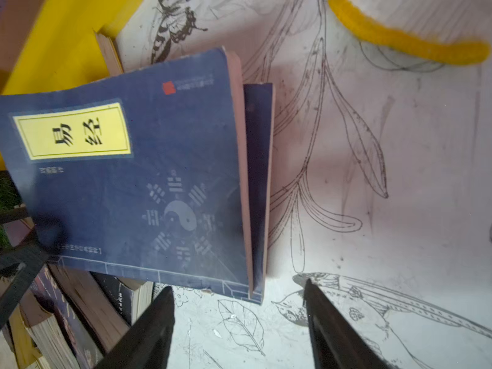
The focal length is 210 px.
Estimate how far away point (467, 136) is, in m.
0.099
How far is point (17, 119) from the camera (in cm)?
15.2
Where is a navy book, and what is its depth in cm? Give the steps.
Pixel: (124, 152)
Endpoints: (117, 275), (127, 73)
Span in the image = sqrt((127 - 117)^2 + (275 - 73)^2) = 202 px
True span ≈ 13.5 cm
Distance from the camera = focal length * true span / span in the image = 210 * 13.5 / 202 = 14.0 cm
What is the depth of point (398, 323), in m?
0.117
